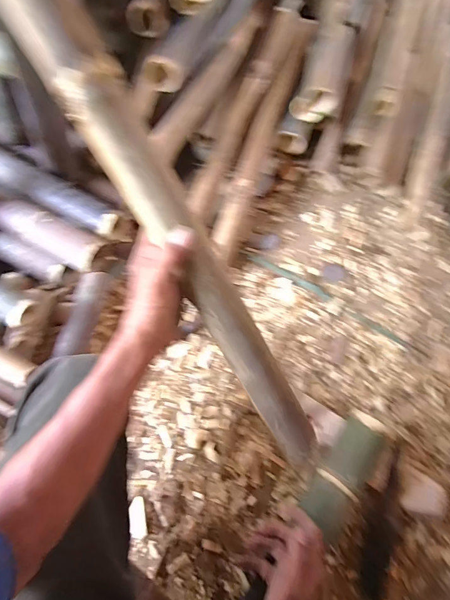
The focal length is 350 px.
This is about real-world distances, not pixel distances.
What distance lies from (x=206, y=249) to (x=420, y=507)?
0.56 m

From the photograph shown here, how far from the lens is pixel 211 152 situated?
81.5cm

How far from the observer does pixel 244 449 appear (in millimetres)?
655

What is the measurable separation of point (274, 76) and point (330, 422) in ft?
2.50

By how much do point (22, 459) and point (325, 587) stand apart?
0.55m

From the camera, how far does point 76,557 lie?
0.37 m

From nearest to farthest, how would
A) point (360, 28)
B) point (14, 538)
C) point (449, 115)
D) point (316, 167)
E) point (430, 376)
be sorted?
point (14, 538) < point (430, 376) < point (316, 167) < point (449, 115) < point (360, 28)

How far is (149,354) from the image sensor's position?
0.37m

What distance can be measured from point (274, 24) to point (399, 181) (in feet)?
1.59

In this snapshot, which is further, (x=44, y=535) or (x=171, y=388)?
(x=171, y=388)

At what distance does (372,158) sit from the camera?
2.846 ft

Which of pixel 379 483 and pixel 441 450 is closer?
pixel 379 483

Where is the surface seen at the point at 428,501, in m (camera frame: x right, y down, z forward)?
(0.320, 0.324, 0.608)

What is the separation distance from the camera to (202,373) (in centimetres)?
70.6

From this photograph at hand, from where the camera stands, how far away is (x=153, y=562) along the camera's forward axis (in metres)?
0.57

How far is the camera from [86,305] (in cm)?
66.1

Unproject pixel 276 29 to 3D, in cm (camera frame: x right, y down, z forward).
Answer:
(11.7, -65.3, 86.3)

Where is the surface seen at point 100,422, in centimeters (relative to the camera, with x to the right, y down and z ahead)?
(-12.8, 12.4, 34.2)

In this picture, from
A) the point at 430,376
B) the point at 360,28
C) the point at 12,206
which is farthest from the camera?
the point at 360,28

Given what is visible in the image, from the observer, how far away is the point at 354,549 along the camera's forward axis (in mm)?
623

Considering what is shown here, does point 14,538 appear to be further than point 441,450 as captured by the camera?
No

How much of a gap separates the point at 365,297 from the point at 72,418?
2.224 feet

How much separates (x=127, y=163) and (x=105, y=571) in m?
0.44
